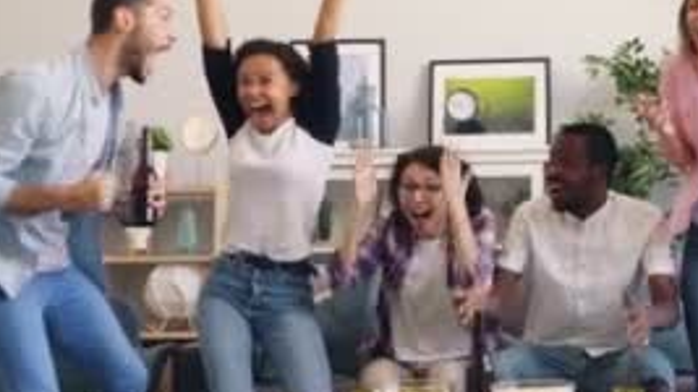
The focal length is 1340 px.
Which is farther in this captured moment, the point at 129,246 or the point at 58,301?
the point at 129,246

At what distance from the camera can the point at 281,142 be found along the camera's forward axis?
2968 millimetres

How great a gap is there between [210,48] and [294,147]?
0.29 metres

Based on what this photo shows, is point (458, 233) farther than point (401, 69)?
No

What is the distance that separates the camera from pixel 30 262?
266cm

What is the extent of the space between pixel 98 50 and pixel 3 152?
1.03 feet

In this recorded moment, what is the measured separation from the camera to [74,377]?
4.08 m

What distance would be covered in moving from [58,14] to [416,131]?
56.4 inches

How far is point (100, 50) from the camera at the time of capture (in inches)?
111

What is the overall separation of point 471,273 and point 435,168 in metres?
0.26

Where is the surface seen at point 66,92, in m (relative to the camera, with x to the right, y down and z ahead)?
(-0.55, -0.20, 2.72)

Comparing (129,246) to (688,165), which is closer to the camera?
(688,165)

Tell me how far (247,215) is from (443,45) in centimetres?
211

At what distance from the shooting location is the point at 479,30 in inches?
192

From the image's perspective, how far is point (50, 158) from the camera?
2704 millimetres

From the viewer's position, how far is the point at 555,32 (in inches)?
190

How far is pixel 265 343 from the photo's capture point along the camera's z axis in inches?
114

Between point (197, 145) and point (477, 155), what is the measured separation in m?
1.00

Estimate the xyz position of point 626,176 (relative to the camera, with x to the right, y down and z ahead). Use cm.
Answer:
(92, -7, 440)

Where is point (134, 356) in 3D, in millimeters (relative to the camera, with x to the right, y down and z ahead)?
(-448, 338, 2892)

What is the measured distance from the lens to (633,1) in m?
4.78
